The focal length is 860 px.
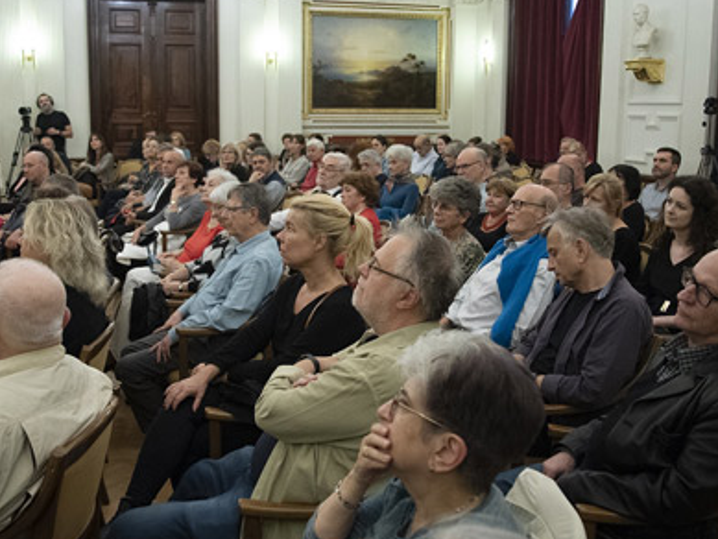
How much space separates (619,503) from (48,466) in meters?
1.49

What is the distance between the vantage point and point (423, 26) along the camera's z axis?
14712 mm

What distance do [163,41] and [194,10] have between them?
2.37 feet

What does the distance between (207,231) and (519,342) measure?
111 inches

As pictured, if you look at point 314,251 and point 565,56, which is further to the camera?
point 565,56

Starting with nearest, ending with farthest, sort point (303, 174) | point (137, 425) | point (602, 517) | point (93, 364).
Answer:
point (602, 517) → point (93, 364) → point (137, 425) → point (303, 174)

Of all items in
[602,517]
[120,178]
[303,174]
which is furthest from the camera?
[120,178]

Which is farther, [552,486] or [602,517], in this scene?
[602,517]

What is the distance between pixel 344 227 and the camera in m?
3.45

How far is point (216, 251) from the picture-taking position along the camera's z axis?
5.25m

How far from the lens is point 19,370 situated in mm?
2272

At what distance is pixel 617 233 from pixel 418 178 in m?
5.25

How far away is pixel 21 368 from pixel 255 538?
2.54 feet

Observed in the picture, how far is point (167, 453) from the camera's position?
10.6 feet

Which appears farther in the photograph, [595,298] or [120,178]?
[120,178]

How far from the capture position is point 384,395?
2.34 meters

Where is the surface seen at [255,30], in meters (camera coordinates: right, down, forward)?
(-1.68, -3.87, 13.77)

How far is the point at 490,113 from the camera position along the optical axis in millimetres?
14686

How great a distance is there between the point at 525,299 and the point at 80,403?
204 cm

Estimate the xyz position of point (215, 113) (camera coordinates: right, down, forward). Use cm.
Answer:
(-239, -258, 1406)

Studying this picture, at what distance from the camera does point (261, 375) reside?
11.0ft

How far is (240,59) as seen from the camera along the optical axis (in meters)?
13.8

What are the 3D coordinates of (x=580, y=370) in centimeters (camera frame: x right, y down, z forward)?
(79, 36, 314)
